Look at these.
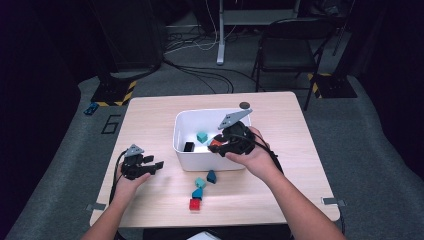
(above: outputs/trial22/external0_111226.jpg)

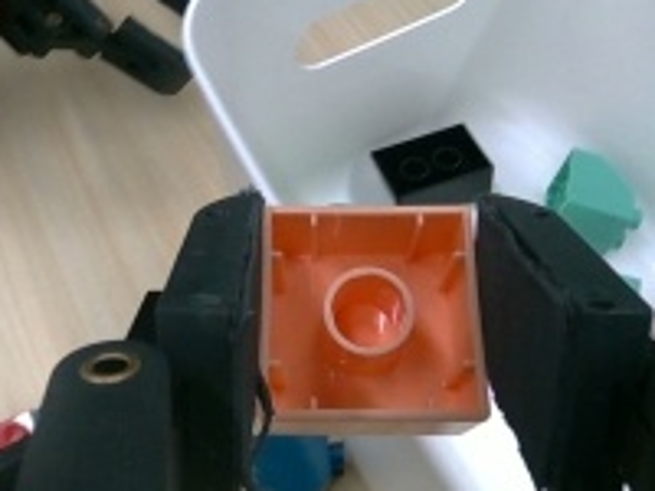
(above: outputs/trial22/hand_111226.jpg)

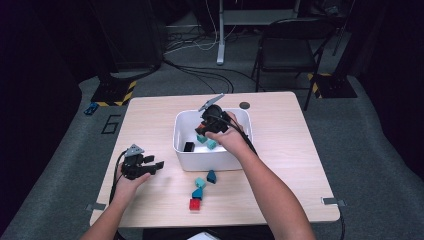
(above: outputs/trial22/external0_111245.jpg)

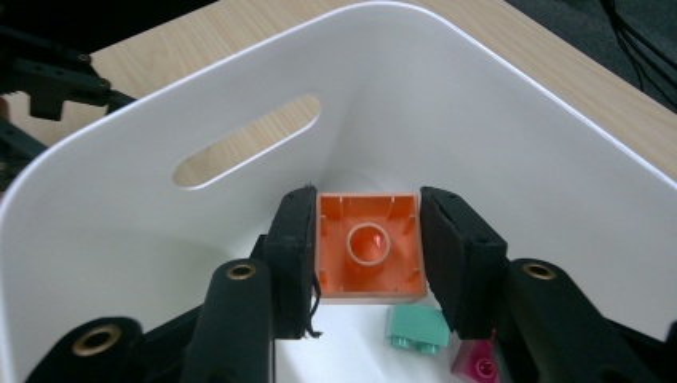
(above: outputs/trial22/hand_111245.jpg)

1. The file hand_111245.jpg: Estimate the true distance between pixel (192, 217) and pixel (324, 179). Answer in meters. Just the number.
0.095
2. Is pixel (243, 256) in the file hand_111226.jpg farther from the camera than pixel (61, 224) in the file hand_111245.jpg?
nope
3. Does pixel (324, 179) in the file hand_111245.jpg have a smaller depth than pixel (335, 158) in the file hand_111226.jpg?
yep
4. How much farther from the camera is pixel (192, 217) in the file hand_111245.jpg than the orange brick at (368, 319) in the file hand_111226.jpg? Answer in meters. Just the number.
0.080
